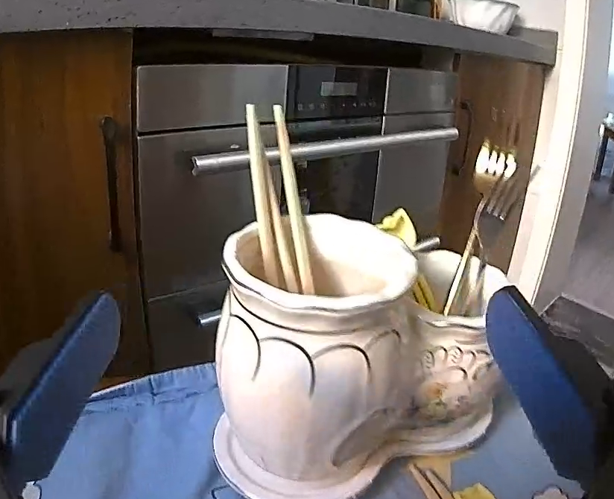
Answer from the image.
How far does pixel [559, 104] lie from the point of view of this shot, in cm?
About 100.7 cm.
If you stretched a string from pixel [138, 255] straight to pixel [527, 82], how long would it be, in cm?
About 94.8 cm.
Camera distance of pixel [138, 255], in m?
About 0.522 m.
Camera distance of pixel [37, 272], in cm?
About 44.8 cm.
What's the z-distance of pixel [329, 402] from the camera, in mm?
About 185 mm.
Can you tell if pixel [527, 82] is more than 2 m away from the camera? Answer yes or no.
No.
